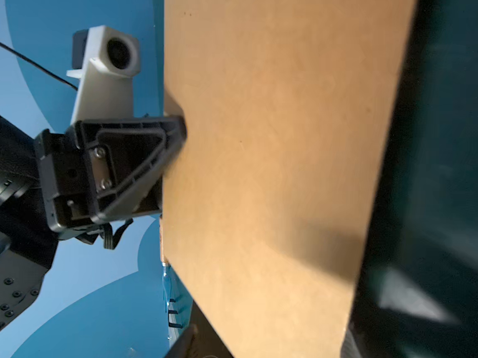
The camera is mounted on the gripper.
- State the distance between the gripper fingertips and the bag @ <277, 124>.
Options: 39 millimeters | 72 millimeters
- 72 millimeters
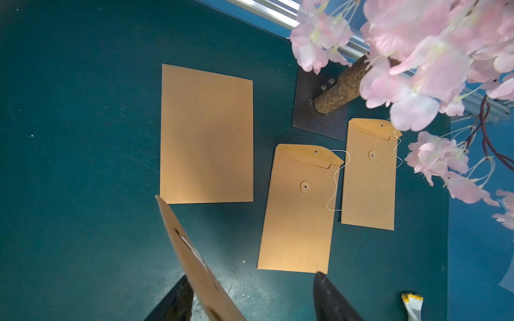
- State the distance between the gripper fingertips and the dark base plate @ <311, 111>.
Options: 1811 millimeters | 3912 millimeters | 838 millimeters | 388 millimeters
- 388 millimeters
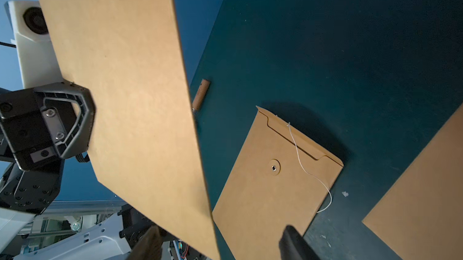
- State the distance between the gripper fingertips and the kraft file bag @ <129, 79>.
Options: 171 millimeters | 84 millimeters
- 84 millimeters
